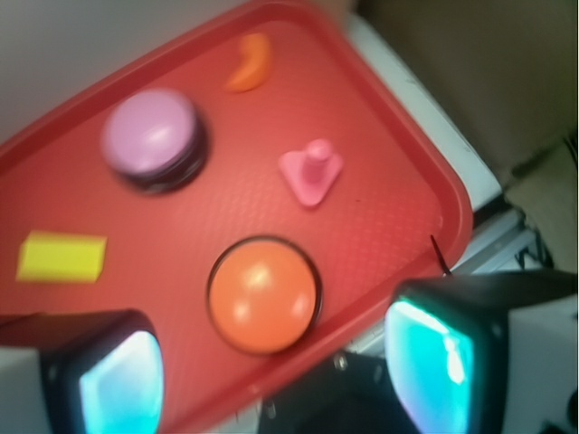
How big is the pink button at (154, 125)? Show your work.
True size ≈ 8.0 cm
Edges: (113, 167), (184, 96)
Apparent size = √((184 - 113)² + (167 - 96)²) = 100 px
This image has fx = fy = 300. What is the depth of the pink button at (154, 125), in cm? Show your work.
Distance from the camera = focal length · true size / apparent size = 300 · 8.0 / 100 = 24.0 cm
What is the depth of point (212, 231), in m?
0.248
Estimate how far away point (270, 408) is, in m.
0.205
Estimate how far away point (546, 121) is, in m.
0.197
